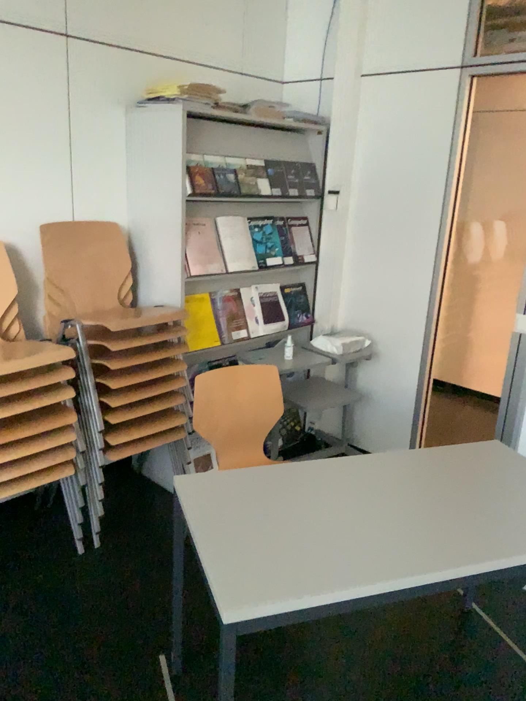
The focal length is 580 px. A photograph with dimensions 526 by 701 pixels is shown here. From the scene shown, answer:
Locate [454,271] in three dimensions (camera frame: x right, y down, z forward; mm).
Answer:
(1509, -561, 4559)

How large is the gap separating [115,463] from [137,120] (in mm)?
1732

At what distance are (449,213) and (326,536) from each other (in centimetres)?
199

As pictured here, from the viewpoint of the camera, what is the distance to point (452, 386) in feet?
15.6

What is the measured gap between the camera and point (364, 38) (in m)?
3.04

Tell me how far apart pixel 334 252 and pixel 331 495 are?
1.95 m

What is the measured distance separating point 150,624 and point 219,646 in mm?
1024

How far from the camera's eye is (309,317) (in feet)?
11.4

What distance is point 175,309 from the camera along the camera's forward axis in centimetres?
277

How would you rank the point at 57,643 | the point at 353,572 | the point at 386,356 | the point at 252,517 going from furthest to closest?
the point at 386,356
the point at 57,643
the point at 252,517
the point at 353,572

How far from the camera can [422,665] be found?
2029mm

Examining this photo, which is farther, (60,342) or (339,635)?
(60,342)

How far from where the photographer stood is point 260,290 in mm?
3176

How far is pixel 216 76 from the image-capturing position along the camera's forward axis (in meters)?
3.11

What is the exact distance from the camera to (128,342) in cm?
242

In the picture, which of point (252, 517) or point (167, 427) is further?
point (167, 427)

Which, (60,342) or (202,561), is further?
(60,342)

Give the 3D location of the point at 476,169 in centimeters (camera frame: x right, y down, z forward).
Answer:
(160, -129, 433)

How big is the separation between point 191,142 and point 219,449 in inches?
55.1

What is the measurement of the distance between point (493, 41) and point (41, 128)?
2.39 metres

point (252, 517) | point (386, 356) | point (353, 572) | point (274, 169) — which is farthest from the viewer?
point (386, 356)

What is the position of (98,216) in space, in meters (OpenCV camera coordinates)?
(-0.78, -0.60, 2.79)

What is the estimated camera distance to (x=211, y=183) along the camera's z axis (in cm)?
274
